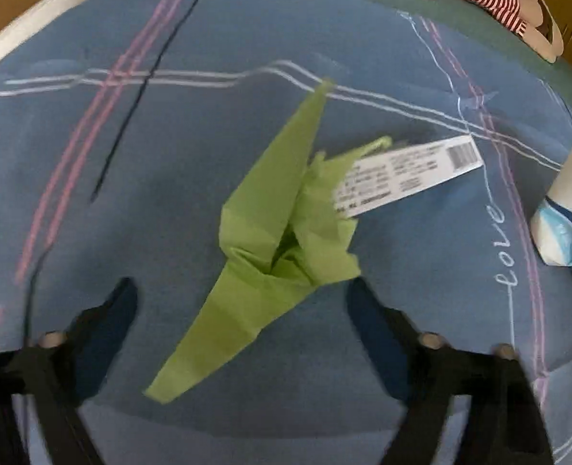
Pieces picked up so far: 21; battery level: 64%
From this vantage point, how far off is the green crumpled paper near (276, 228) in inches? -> I'd estimate 4.2 in.
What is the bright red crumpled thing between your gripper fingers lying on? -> It's green, not red, and lies on blue fabric.
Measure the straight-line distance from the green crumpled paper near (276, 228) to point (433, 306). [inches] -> About 4.2 in, straight-line.
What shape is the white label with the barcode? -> A long rectangle.
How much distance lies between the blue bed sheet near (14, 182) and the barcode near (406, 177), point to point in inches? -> Estimated: 9.4 in.
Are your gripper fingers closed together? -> No, they're apart.
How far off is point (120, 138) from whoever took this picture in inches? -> That's 6.2 in.
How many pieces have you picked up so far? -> 21 pieces
